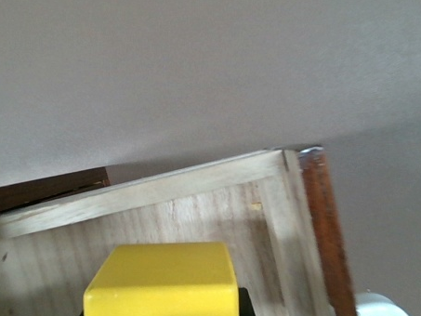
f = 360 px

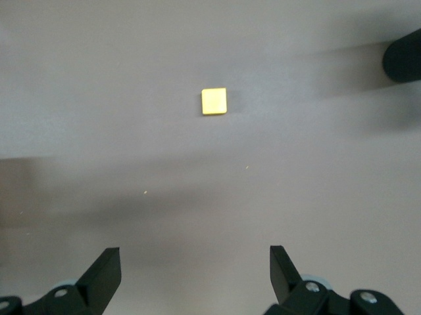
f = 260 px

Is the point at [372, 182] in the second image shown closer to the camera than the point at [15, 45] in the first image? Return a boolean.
False
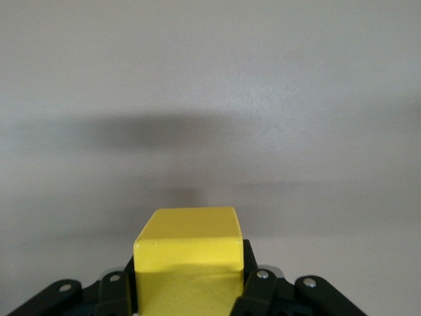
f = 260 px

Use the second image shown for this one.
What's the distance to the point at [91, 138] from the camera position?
Approximately 57.9 centimetres
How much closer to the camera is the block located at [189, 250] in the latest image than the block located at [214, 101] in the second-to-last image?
40.1 centimetres
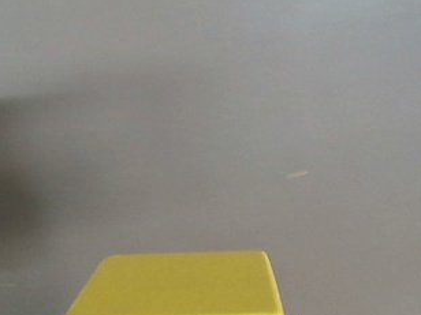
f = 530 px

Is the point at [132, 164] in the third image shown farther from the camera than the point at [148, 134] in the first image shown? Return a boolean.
False
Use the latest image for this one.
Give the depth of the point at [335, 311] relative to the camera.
Approximately 53.8 centimetres
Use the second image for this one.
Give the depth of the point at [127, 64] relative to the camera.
Approximately 55.7 centimetres
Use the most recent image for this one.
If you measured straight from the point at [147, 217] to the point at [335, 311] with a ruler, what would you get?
Approximately 21.5 centimetres
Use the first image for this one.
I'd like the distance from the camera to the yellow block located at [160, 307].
Approximately 11.3 centimetres
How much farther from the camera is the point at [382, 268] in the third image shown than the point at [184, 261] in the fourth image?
5.7 centimetres
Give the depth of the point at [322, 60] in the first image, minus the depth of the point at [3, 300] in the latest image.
-24.3 centimetres
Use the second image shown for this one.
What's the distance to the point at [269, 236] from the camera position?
Approximately 59.5 centimetres
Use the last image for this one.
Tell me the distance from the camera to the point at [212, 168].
Approximately 50.1 centimetres
